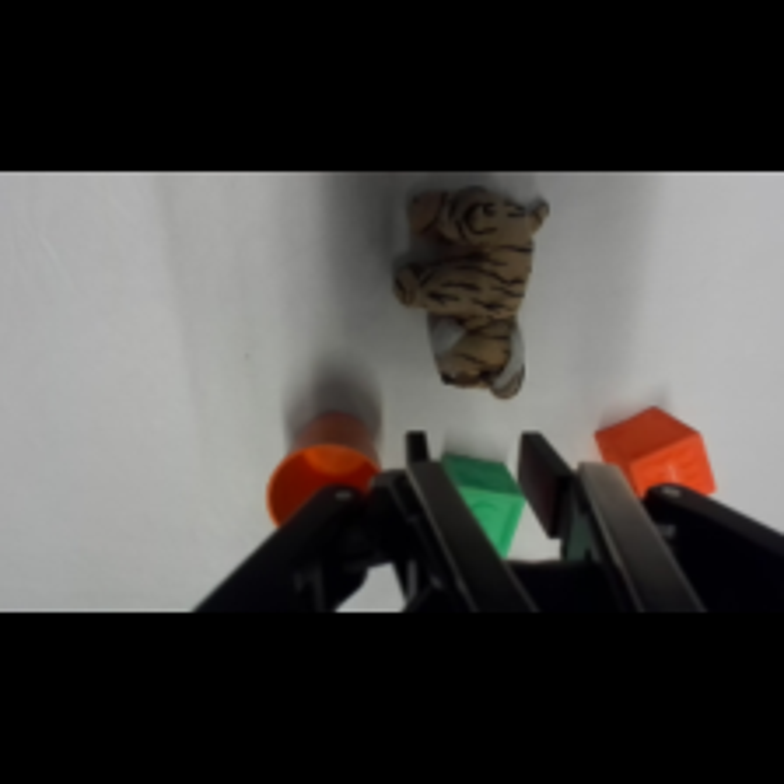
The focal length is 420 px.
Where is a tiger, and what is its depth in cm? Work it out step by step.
Location: (470, 288)
Endpoints: (395, 276), (523, 295)
Size in the image = √((523 - 395)² + (295 - 276)²) = 129 px
Real size ≈ 8.6 cm
Depth = focal length × real size / size in the image = 420 × 8.6 / 129 = 28.0 cm
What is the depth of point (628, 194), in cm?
30.1
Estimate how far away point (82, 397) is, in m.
0.325
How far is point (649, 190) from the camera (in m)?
0.301
